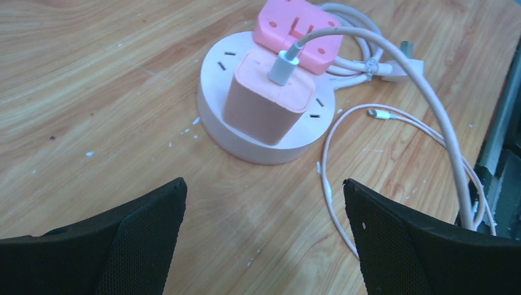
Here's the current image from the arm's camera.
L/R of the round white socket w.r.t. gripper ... left
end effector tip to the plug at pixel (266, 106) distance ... 1.7 inches
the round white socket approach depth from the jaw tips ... 3.4 inches
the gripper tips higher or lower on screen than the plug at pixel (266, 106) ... lower
